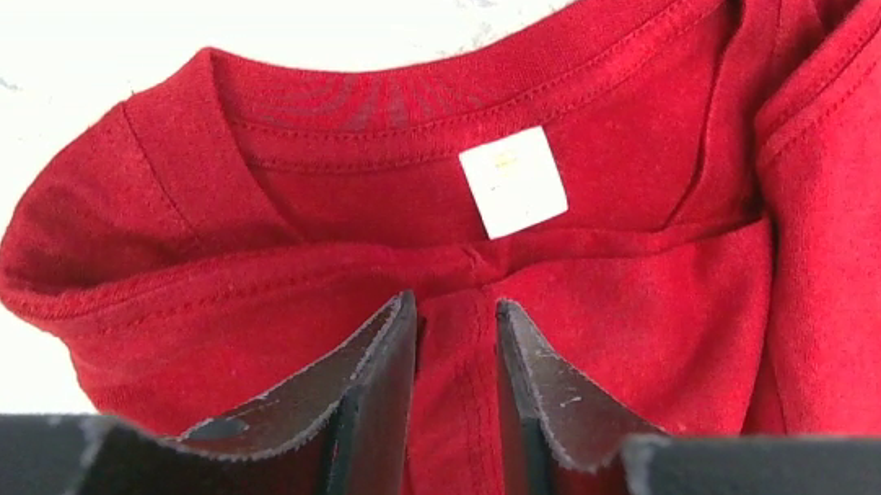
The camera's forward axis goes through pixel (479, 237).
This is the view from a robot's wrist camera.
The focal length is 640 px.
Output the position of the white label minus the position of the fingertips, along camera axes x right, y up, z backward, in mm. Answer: (15, 36, -35)
